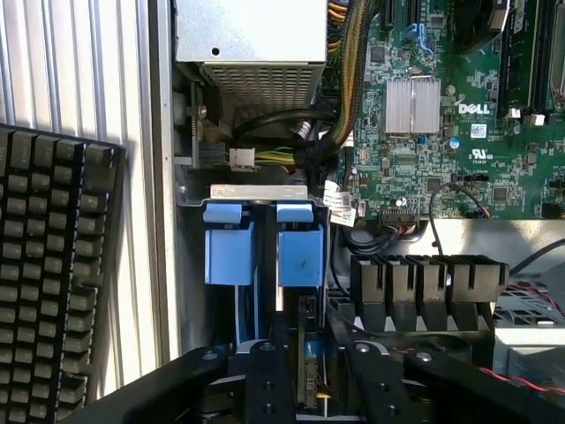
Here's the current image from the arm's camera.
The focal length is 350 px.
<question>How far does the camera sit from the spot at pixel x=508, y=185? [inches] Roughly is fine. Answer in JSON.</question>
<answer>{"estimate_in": 12}</answer>
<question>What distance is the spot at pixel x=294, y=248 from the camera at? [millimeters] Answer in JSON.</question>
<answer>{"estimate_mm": 162}</answer>
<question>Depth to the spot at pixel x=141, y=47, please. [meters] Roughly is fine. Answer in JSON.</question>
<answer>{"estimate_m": 0.31}</answer>
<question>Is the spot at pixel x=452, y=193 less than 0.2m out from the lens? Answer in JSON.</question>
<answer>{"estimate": false}</answer>
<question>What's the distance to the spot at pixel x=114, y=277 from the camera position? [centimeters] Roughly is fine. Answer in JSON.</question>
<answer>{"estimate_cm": 33}</answer>
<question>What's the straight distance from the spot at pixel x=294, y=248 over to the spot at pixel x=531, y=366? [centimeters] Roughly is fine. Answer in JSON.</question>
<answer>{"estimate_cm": 17}</answer>
